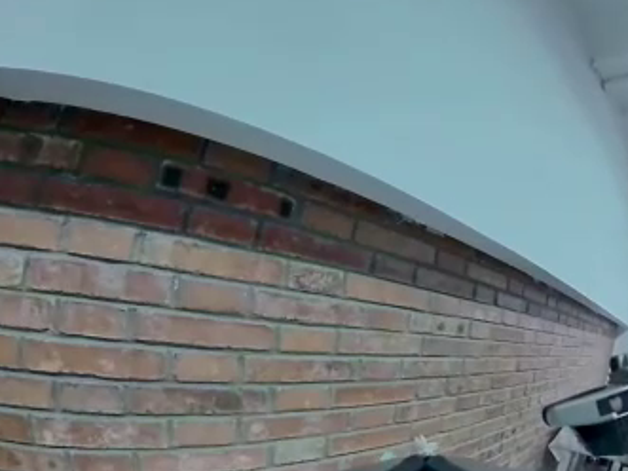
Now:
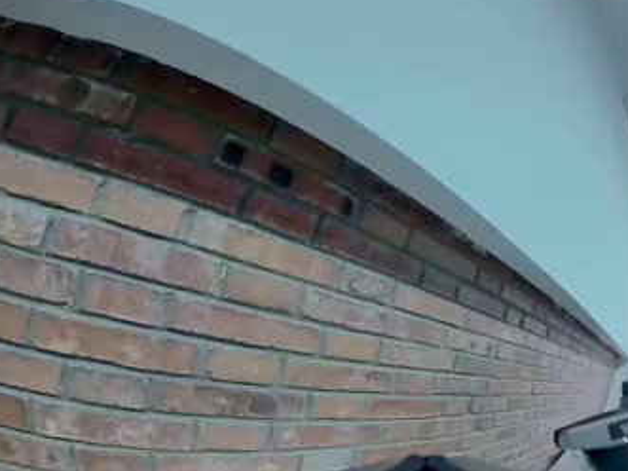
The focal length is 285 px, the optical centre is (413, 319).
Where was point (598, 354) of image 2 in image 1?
[591, 324]
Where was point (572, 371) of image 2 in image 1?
[562, 344]
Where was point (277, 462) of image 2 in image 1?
[250, 454]
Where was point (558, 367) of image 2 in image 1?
[546, 341]
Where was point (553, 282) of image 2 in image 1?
[517, 255]
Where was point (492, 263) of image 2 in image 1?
[451, 243]
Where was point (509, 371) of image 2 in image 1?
[487, 349]
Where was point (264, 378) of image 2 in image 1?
[226, 377]
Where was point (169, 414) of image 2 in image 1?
[146, 416]
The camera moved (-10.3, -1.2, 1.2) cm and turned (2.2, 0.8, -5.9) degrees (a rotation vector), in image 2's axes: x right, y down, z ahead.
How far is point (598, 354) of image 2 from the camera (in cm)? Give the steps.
Match in image 1: (591, 324)
Lens distortion: too large to triangulate
Estimated depth: about 183.8 cm
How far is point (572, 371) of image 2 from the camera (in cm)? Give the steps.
Match in image 1: (562, 344)
Lens distortion: too large to triangulate
Estimated depth: about 144.1 cm
